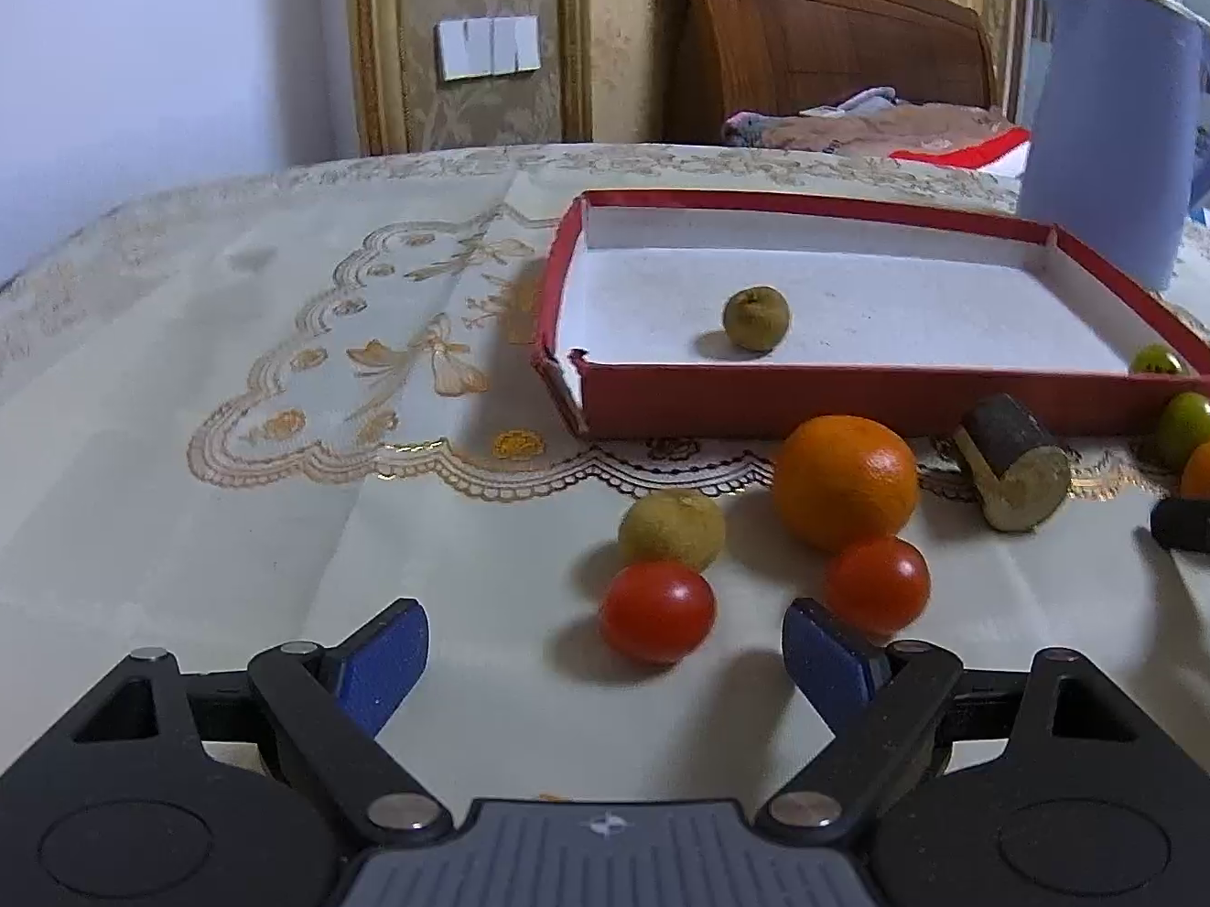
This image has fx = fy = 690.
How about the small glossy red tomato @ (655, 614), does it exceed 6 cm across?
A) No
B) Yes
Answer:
A) No
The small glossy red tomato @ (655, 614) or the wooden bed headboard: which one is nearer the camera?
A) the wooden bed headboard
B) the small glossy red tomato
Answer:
B) the small glossy red tomato
